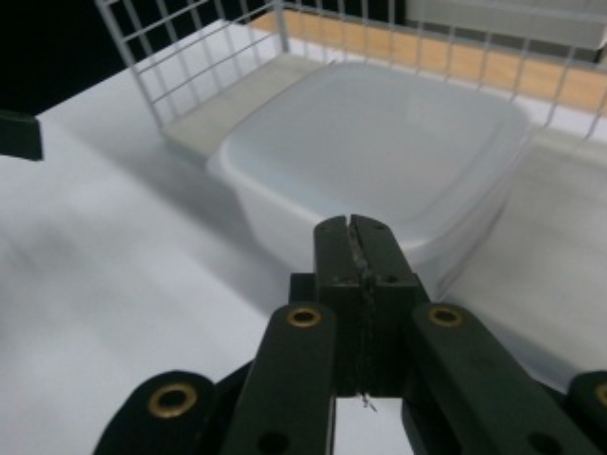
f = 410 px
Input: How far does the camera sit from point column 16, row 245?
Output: 0.303 m
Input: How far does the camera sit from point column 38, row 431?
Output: 0.207 m
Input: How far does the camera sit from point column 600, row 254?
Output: 0.200 m
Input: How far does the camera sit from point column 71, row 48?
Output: 0.662 m
